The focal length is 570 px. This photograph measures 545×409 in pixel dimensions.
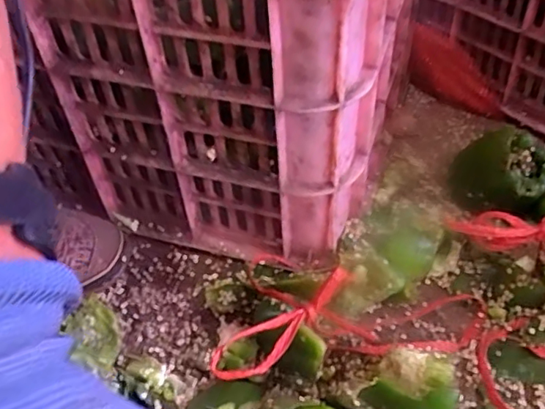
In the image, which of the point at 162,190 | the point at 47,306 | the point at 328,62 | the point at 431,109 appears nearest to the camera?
the point at 47,306

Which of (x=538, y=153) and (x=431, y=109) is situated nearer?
(x=538, y=153)

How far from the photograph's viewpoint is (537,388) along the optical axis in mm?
398

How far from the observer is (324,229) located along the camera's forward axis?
17.66 inches

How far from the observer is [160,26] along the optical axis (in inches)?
13.87

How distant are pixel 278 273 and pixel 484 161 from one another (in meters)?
0.205

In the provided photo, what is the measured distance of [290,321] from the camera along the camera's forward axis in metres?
0.379

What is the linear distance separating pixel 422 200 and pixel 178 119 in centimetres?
25.4

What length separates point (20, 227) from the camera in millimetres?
207

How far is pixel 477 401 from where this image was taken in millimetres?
398

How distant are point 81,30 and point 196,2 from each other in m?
0.091

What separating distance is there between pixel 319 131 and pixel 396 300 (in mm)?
161

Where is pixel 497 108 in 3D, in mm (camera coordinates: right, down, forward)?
(245, -104, 611)

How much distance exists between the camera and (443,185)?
547 mm

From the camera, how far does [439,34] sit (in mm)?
645

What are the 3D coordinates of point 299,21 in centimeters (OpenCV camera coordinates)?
(1.5, -10.2, 31.6)

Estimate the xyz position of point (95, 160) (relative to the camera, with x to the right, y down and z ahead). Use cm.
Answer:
(-14.3, -3.6, 46.4)

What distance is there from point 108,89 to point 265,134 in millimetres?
117

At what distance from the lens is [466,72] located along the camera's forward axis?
619 mm

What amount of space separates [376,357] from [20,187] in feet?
0.905

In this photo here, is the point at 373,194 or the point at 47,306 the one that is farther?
the point at 373,194

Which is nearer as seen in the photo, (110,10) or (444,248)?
(110,10)

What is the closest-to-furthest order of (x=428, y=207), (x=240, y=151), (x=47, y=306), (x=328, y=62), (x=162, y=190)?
1. (x=47, y=306)
2. (x=328, y=62)
3. (x=240, y=151)
4. (x=162, y=190)
5. (x=428, y=207)
